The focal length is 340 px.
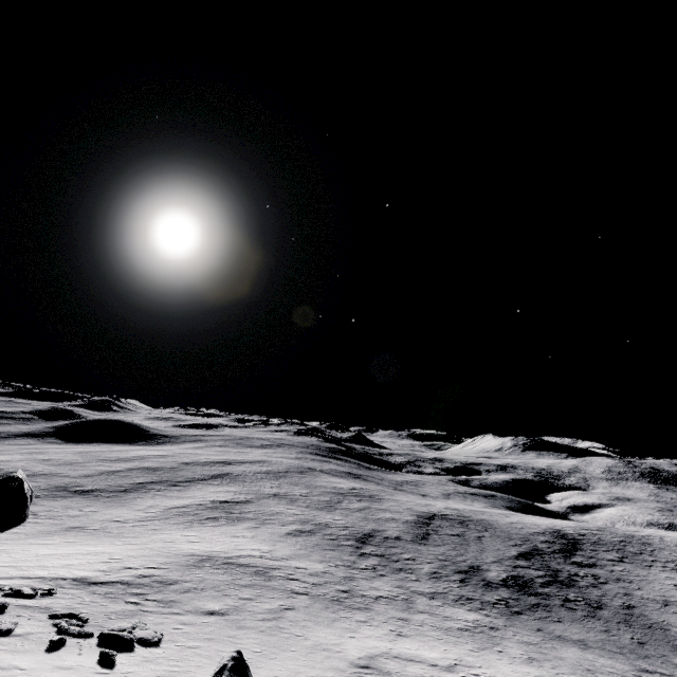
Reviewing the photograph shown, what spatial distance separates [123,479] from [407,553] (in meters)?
54.9

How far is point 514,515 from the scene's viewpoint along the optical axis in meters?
63.9

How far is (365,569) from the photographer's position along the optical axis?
30719 mm

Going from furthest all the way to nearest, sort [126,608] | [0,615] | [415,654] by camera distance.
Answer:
[415,654] → [126,608] → [0,615]

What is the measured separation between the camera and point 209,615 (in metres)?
17.2

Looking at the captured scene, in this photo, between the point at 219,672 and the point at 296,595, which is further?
the point at 296,595

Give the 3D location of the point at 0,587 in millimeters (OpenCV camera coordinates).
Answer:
(-15944, 11752, 15969)

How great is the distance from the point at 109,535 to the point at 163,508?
15112mm

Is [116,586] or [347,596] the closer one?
[116,586]

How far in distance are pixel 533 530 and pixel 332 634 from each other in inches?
1830

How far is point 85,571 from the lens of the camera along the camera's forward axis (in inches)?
815

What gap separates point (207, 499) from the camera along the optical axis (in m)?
52.9

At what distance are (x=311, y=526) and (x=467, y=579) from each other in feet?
60.3

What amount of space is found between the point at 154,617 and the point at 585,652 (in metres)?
28.1

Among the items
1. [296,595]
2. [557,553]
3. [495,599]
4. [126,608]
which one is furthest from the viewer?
[557,553]

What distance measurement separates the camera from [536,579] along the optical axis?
113 feet

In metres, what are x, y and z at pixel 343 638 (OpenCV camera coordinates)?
(0.24, 15.30, 17.27)

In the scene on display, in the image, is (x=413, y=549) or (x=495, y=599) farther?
(x=413, y=549)

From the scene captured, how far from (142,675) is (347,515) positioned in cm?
4117

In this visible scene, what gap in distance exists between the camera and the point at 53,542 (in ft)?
95.0

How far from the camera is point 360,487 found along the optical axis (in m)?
74.5

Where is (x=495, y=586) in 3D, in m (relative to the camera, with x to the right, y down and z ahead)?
(14.66, 23.15, 31.59)

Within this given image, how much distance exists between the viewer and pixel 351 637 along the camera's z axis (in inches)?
692
